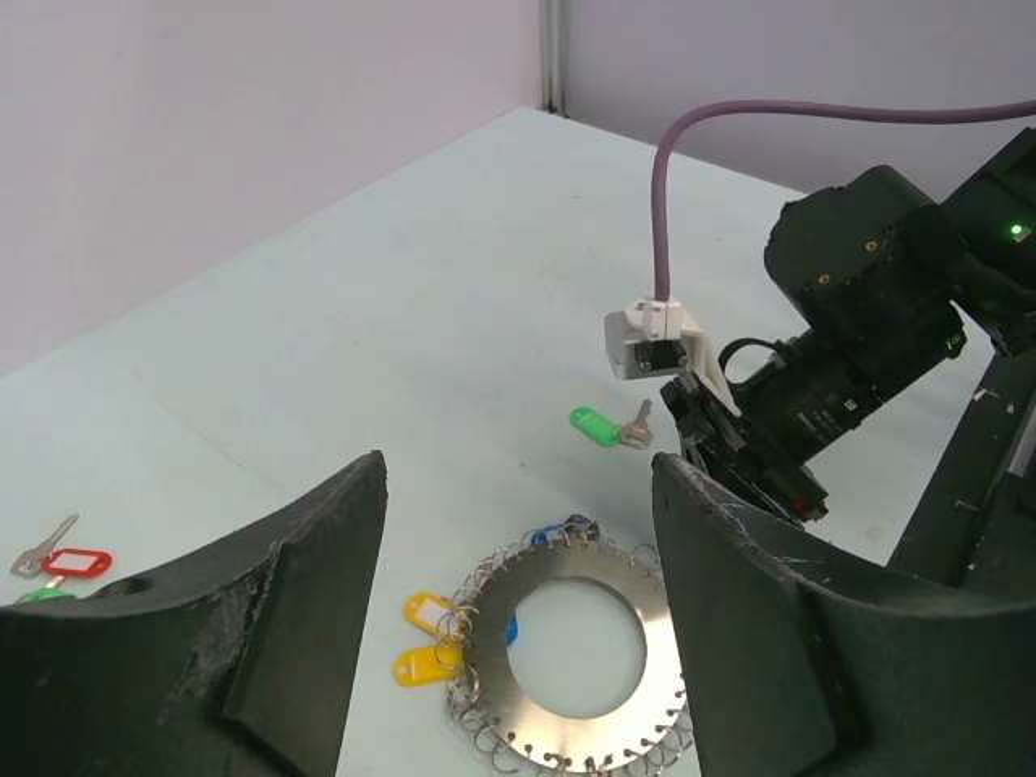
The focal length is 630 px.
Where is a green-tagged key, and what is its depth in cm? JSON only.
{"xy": [606, 433], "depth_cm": 51.1}
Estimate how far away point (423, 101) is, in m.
0.819
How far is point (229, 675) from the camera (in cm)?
7.2
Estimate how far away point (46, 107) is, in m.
0.523
